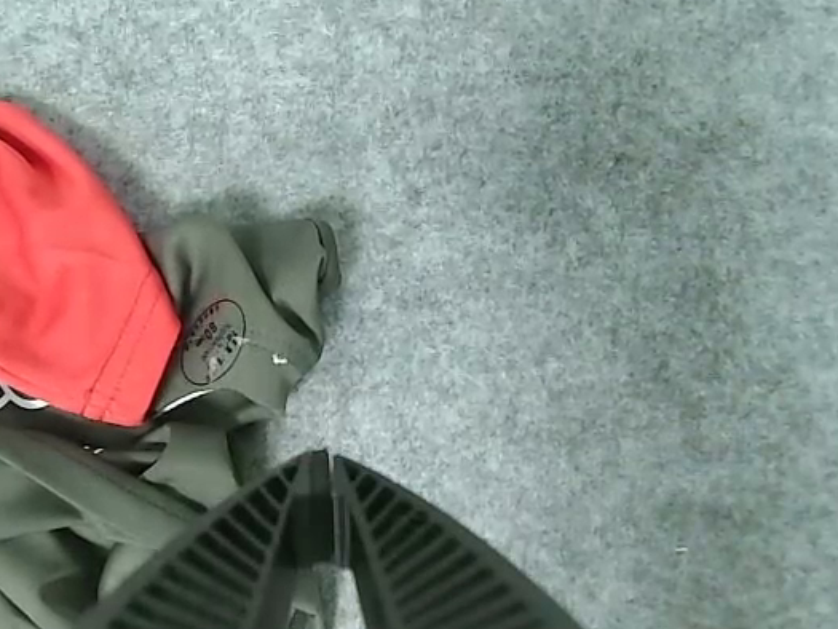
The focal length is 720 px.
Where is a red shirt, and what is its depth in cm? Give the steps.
Location: (8, 267)
Opposite edges: (22, 109), (22, 390)
Size in the image = 390 − 109 = 281 px
Actual size ≈ 9.5 cm
Depth = focal length × actual size / size in the image = 720 × 9.5 / 281 = 24.3 cm
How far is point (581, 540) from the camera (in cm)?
25.8
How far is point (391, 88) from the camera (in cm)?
25.3
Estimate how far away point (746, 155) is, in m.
0.247
